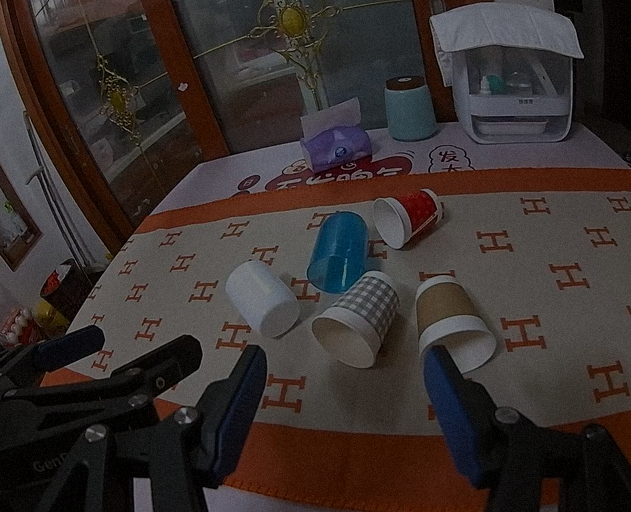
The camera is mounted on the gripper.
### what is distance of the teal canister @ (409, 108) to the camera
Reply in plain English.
Somewhere near 62.6cm.

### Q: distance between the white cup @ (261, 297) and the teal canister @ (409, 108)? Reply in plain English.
Approximately 51.4cm.

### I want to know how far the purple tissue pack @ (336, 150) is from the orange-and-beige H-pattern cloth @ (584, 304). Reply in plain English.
Roughly 53.2cm.

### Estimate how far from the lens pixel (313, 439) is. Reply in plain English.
That's 27.9cm.

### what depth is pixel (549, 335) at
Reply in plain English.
Around 27.4cm.

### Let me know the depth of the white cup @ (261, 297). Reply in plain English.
The white cup @ (261, 297) sits about 36.9cm away.

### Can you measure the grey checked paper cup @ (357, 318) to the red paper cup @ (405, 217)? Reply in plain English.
Roughly 16.6cm.

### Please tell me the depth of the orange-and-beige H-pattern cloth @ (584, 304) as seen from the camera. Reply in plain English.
27.9cm or so.

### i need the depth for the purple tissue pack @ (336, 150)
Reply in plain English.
It's about 64.9cm away.

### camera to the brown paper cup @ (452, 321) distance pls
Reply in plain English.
25.8cm from the camera.

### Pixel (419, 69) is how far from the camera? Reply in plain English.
Somewhere near 69.4cm.

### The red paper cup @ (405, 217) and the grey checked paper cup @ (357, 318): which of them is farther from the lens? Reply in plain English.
That's the red paper cup.

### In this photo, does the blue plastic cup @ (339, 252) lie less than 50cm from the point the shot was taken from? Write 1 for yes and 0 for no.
1

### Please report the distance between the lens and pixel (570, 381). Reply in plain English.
I'd estimate 23.0cm.

